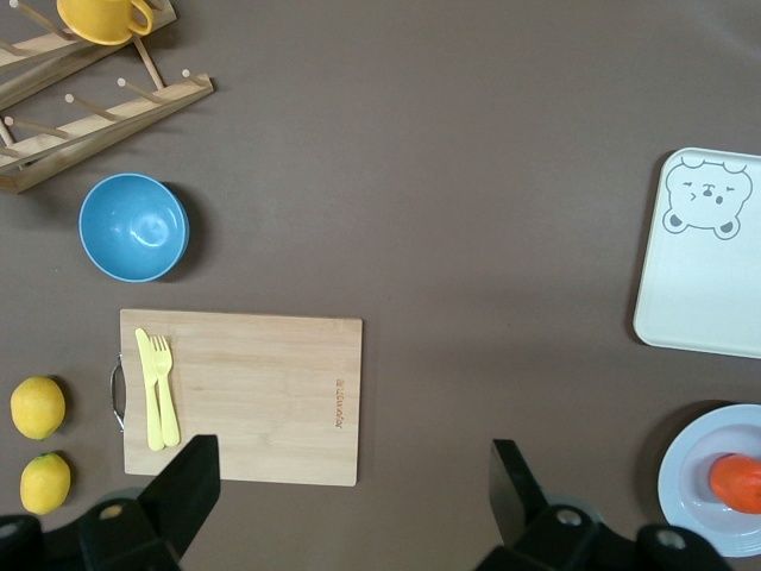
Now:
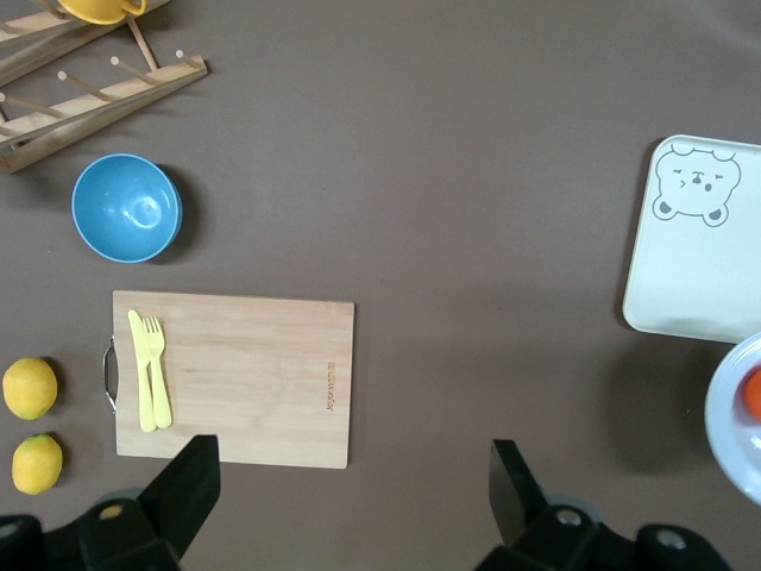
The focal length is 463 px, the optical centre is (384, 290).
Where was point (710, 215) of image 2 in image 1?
[721, 228]
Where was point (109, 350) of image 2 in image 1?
[117, 368]
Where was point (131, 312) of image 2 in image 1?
[138, 330]
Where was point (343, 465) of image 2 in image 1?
[352, 483]
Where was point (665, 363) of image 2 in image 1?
[677, 377]
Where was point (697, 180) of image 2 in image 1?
[708, 192]
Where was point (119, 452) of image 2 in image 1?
[127, 471]
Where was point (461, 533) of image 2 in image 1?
[472, 550]
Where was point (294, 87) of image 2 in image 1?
[300, 104]
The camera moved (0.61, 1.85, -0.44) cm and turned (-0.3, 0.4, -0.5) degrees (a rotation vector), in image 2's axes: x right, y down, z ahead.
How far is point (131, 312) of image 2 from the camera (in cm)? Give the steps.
Match in image 1: (138, 330)
Lens distortion: small
Corrected for the turn = (138, 330) rotated by (0.3, -0.4, 0.5) degrees = (134, 326)
Parallax in y = 326 − 312 = 14 px
Pixels from centre = 326 − 290 = 36 px
Depth = (focal length × move down − pixels from centre × move ahead) / parallax = (463 × 1.85 − 36 × (-0.44)) / 14 = (856.55 − (-15.84)) / 14 = 872.39 / 14 = 62.3 cm
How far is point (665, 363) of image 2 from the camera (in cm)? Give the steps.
Match in image 1: (677, 377)
Lens distortion: small
Corrected for the turn = (677, 377) rotated by (0.3, -0.4, 0.5) degrees = (671, 377)
Parallax in y = 377 − 363 = 14 px
Pixels from centre = 377 − 290 = 87 px
Depth = (focal length × move down − pixels from centre × move ahead) / parallax = (463 × 1.85 − 87 × (-0.44)) / 14 = (856.55 − (-38.28)) / 14 = 894.83 / 14 = 63.9 cm
